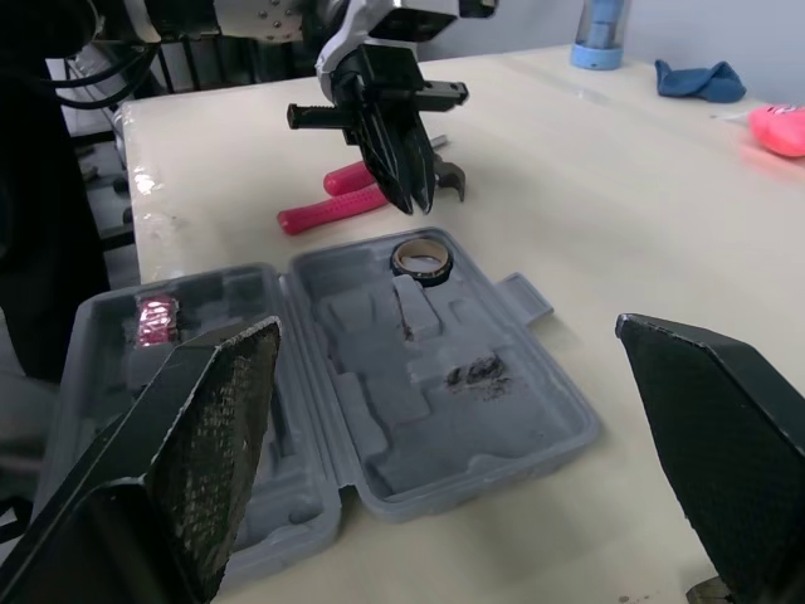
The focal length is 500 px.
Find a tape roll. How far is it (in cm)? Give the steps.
Pixel: (418, 248)
Edges: (395, 249), (450, 272)
Size in the image = √((450 − 395)² + (272 − 249)²) = 60 px
Actual size ≈ 4.1 cm
Distance from the camera = focal length × actual size / size in the image = 500 × 4.1 / 60 = 34.2 cm
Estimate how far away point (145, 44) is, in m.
0.326
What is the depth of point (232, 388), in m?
0.075
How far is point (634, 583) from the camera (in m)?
0.206
